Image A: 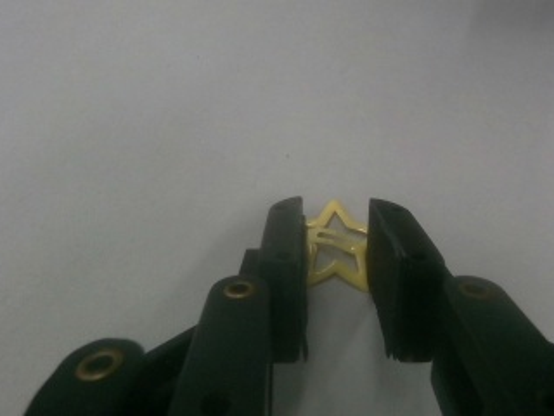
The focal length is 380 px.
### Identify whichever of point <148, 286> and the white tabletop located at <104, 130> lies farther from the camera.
The white tabletop located at <104, 130>

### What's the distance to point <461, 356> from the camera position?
~5.8 centimetres

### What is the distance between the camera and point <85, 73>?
~14.4 centimetres

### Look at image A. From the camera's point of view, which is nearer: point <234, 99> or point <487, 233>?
Point <487, 233>

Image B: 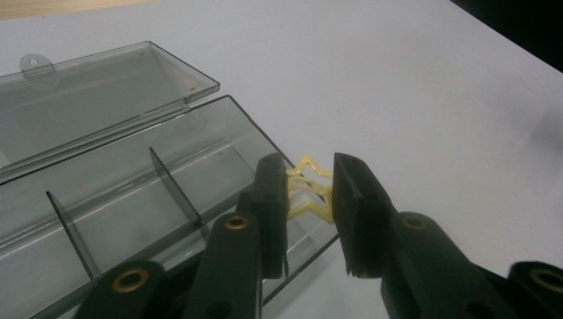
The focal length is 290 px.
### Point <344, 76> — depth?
~32.3 centimetres

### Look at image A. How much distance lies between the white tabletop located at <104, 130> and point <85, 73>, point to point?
~3.0 centimetres

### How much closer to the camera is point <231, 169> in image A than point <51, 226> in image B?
4.1 centimetres

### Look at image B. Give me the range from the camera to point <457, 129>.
~32.1 centimetres

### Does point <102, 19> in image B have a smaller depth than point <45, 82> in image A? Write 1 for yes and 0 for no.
0

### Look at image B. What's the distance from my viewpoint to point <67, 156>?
~15.2 centimetres

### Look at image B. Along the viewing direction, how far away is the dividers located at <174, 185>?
~18.4 centimetres

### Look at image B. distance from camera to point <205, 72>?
~27.4 centimetres

